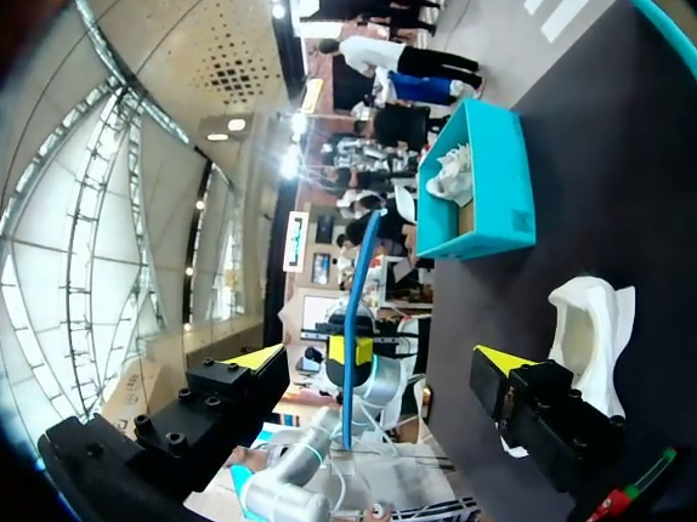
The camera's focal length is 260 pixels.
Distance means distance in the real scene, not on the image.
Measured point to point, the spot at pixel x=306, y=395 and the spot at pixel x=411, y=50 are 547 cm apart.
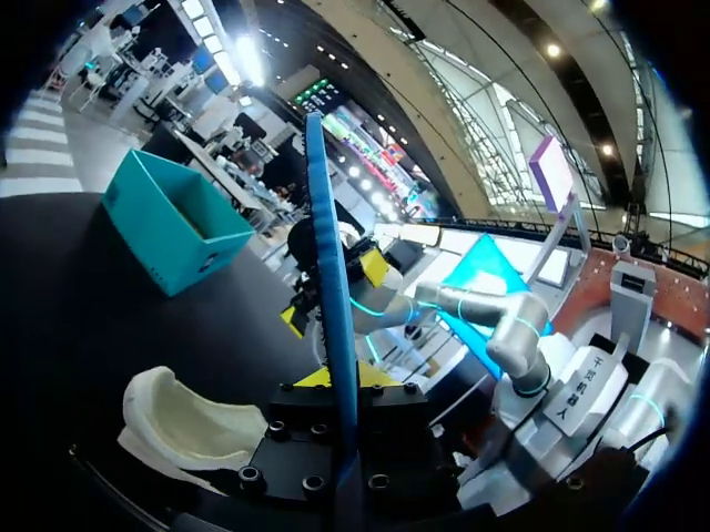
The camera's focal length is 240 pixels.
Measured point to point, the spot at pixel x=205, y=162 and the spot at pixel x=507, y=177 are 578 cm apart.
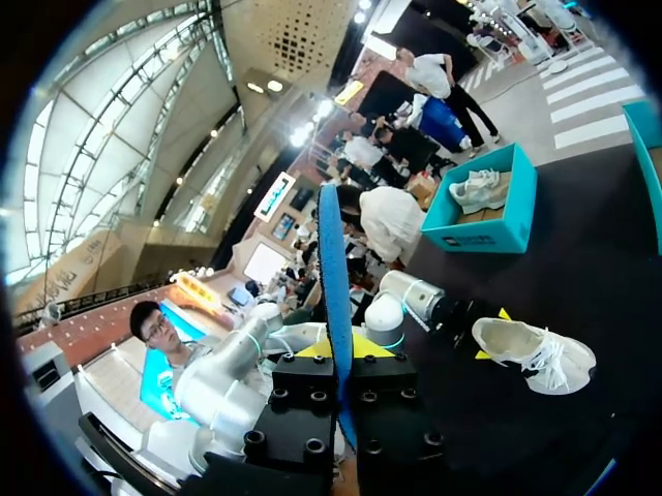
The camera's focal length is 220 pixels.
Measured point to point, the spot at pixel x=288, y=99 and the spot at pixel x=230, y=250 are 524 cm apart.
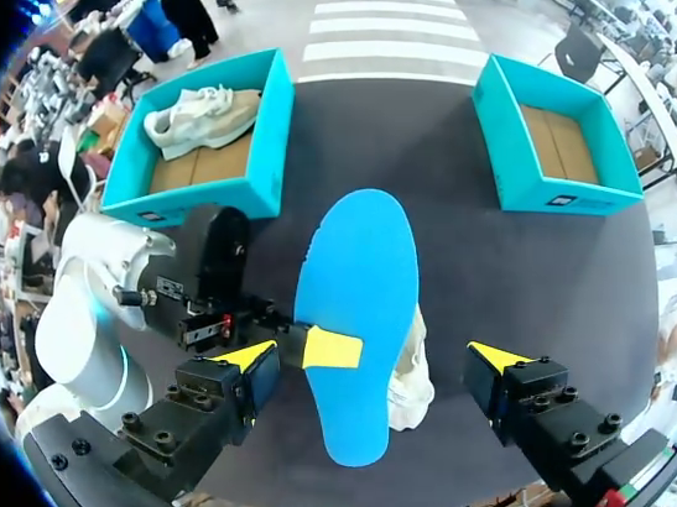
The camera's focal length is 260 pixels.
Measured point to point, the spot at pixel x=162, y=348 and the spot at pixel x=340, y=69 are 178 cm apart.
